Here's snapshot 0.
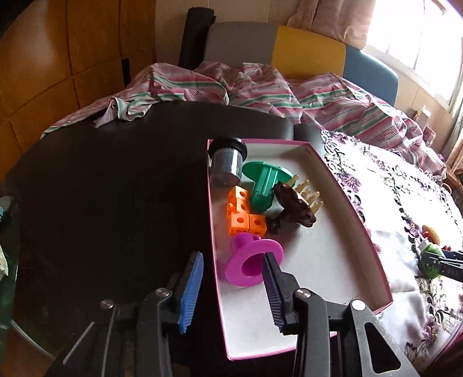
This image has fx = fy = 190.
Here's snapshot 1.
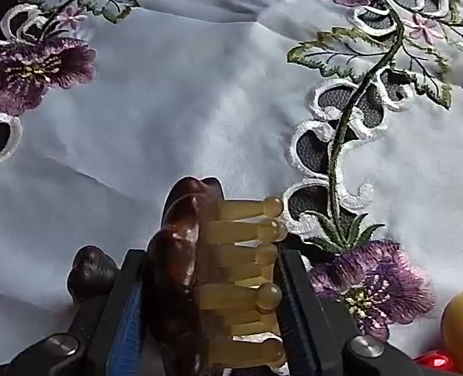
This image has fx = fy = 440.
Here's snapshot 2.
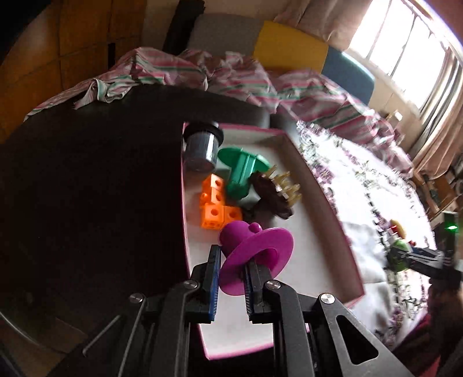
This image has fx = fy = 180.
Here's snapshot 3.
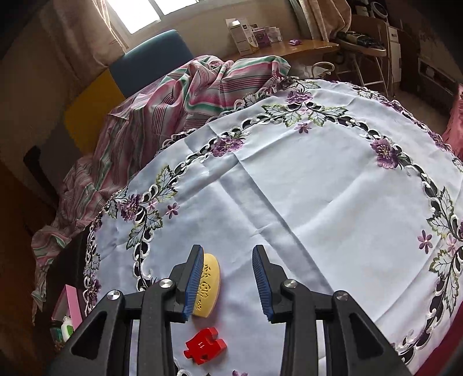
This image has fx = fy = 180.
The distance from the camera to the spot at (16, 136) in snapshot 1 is 186 mm.
